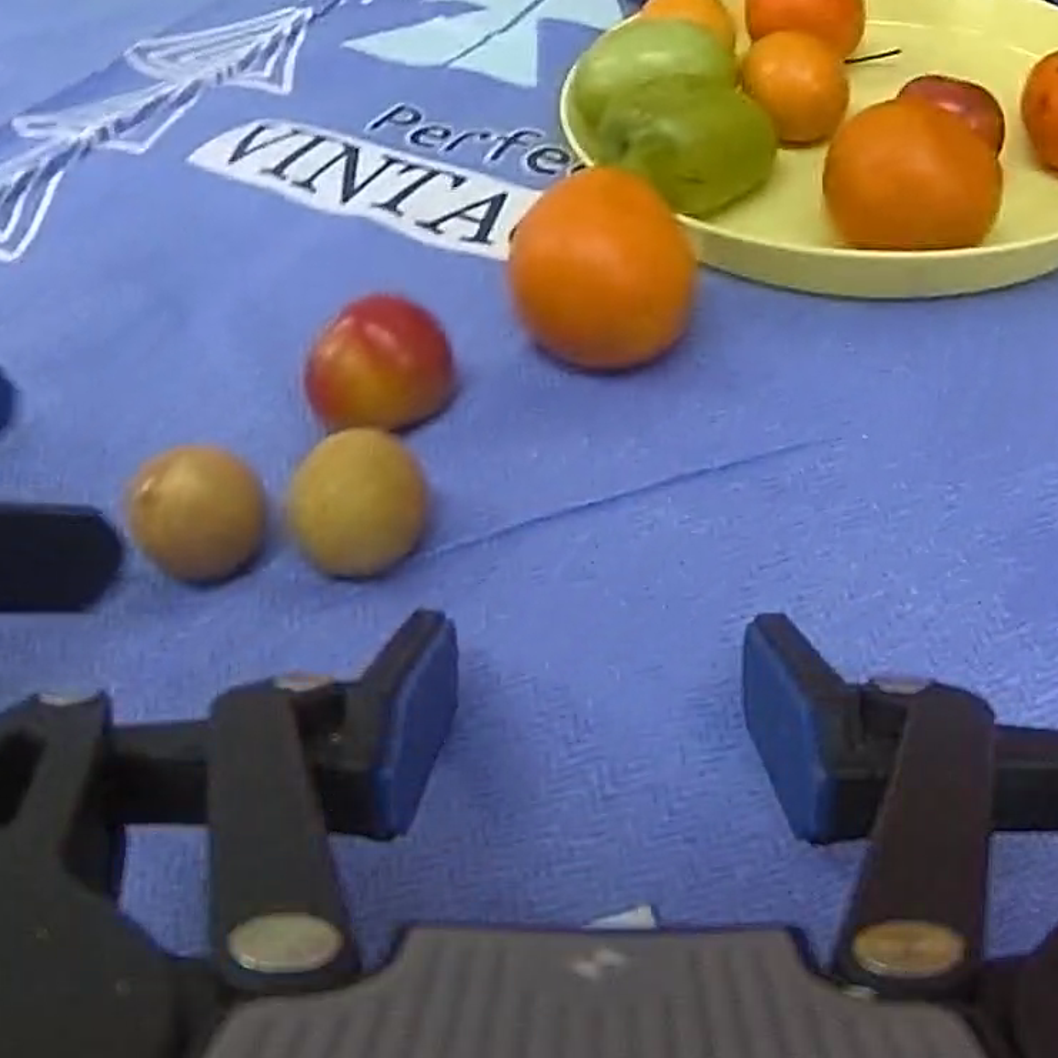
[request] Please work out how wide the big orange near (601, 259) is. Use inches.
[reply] Just about 1.6 in.
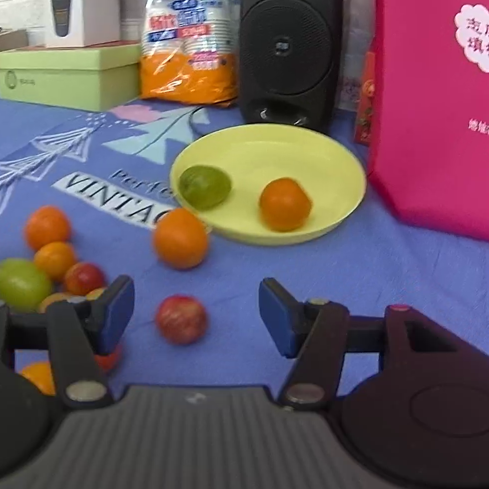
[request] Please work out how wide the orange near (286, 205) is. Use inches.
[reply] Just about 1.6 in.
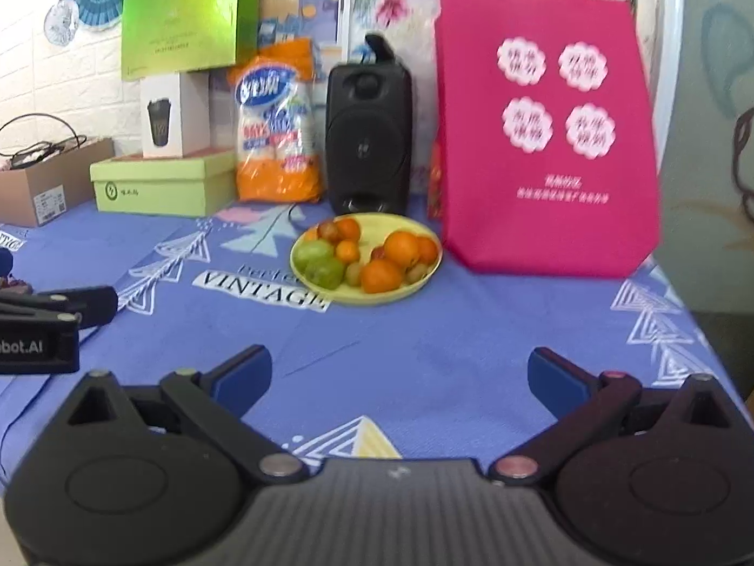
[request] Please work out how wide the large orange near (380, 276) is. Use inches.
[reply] Just about 1.8 in.
